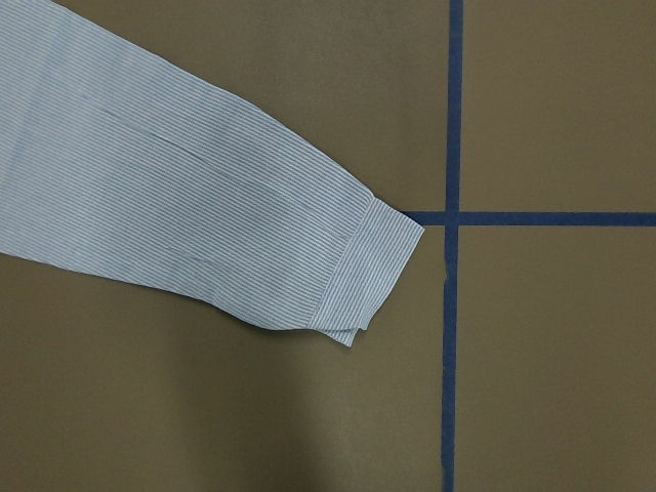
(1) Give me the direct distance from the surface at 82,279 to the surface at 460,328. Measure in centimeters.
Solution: 27.7 cm
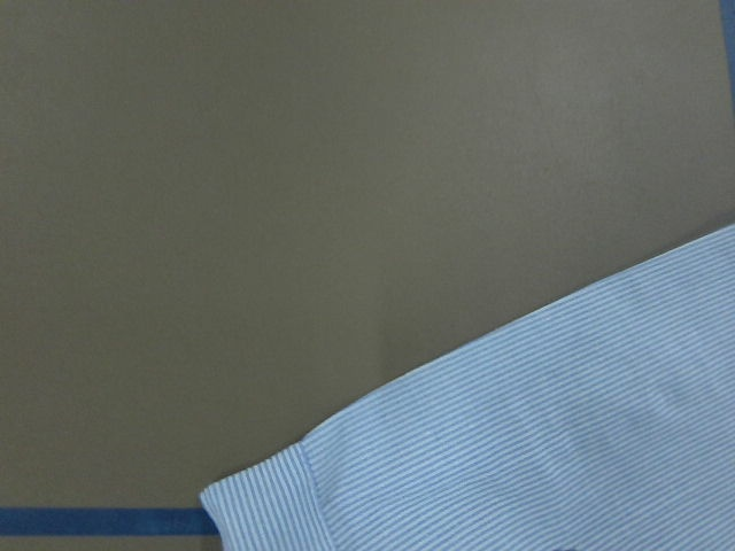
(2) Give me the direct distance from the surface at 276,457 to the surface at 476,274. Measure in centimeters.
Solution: 11.7 cm
